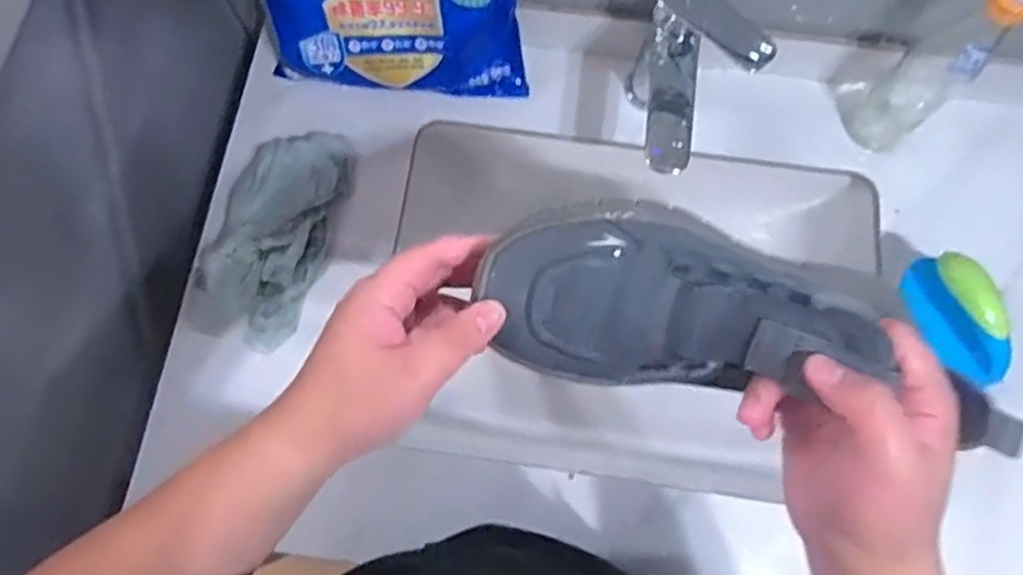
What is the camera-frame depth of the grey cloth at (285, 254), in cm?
67.4
